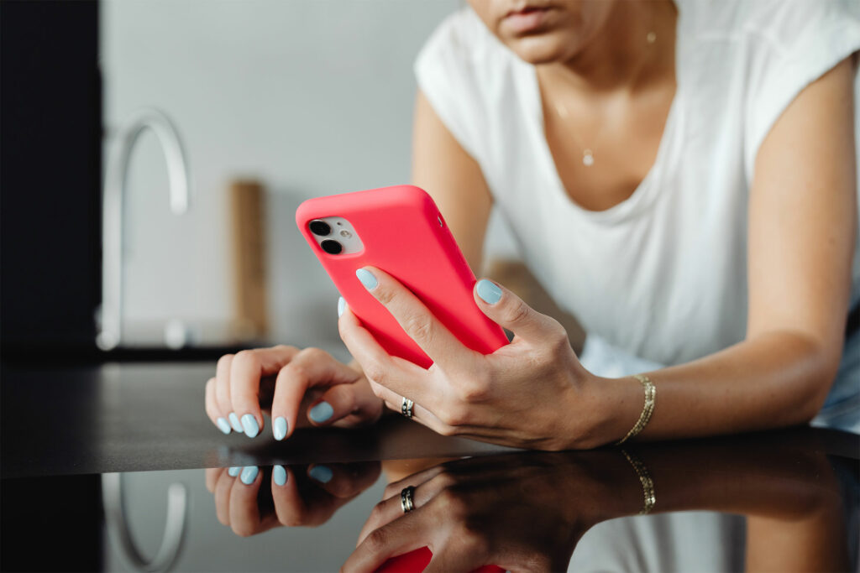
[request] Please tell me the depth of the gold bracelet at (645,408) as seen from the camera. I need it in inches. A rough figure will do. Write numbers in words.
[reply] Twenty-six inches.
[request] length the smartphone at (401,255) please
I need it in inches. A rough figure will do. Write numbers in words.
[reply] Five inches.
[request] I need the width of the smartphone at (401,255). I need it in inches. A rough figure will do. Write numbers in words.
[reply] Three inches.
